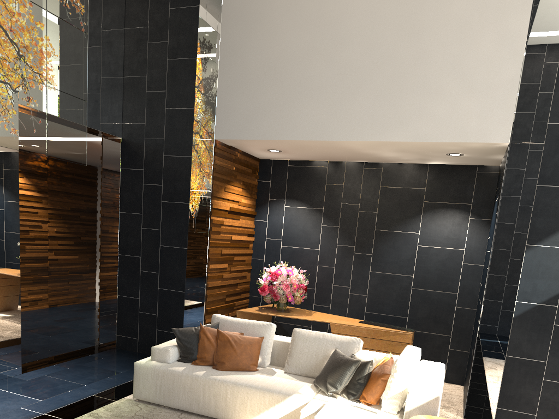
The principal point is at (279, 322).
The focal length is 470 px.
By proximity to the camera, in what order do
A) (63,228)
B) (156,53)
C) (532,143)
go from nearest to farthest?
1. (532,143)
2. (156,53)
3. (63,228)

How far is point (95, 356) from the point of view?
609 centimetres

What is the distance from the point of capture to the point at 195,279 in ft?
19.6

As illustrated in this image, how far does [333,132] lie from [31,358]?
175 inches

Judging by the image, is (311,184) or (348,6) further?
(311,184)

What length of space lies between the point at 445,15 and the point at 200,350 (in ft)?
13.2

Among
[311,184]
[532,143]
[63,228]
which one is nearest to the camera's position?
[532,143]

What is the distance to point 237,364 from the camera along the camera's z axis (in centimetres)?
450

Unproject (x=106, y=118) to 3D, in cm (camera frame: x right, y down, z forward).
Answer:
(-213, -251, 579)

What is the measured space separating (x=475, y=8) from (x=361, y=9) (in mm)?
1101

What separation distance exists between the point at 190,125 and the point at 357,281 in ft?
9.62

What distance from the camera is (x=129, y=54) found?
5.88 meters

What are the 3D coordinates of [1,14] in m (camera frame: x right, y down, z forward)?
(-2.04, -2.26, 3.45)

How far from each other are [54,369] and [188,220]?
2375mm

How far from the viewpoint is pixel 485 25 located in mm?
4443

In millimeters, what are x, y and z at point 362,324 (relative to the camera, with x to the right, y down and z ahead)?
(1039, 23, 5874)

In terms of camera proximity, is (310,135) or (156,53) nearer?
(310,135)

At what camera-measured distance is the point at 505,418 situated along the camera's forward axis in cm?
486

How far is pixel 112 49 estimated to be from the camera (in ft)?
18.8

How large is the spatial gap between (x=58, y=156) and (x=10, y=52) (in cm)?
82

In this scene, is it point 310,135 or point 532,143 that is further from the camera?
point 310,135

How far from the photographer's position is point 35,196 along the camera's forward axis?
8.41 meters

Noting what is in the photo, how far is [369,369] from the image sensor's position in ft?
13.0
